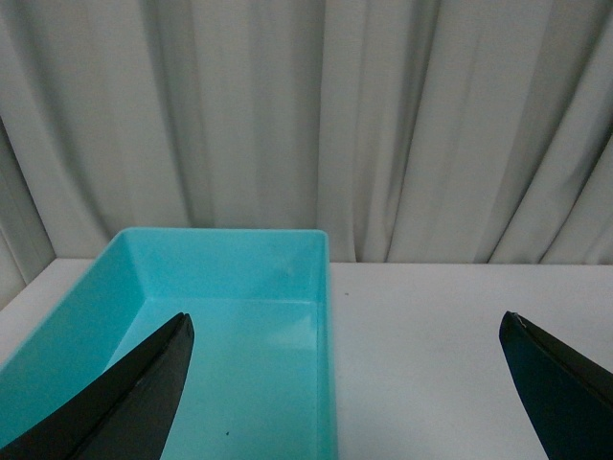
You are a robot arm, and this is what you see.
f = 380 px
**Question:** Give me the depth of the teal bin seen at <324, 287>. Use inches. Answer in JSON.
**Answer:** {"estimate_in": 14.9}

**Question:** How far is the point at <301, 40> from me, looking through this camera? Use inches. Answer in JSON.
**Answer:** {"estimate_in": 15.7}

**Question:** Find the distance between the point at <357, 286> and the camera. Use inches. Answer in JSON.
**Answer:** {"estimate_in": 20.5}

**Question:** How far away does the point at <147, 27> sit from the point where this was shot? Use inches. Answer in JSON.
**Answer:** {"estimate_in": 15.0}

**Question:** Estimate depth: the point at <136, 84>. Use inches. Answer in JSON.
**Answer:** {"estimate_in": 16.1}

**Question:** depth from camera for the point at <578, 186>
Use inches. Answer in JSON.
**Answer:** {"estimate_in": 19.6}

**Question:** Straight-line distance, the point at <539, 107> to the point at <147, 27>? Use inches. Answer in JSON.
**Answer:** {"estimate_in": 17.3}

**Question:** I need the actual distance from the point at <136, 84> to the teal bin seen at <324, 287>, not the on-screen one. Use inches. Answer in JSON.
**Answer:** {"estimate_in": 11.6}

